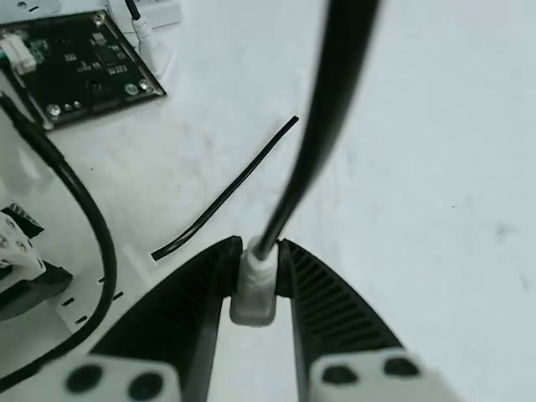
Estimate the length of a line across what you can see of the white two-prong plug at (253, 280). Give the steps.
True span ≈ 1.3 cm
Endpoints: (237, 278), (275, 284)
Span in pixels = √((275 − 237)² + (284 − 278)²) = 38 px
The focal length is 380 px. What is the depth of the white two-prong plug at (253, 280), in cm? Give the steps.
Depth = focal length × true span / span in pixels = 380 × 1.3 / 38 = 13.0 cm
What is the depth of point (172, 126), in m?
0.250
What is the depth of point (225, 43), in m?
0.272
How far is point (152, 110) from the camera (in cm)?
25.2
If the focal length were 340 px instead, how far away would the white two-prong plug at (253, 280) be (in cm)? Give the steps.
Depth = focal length × true span / span in pixels = 340 × 1.3 / 38 = 11.6 cm
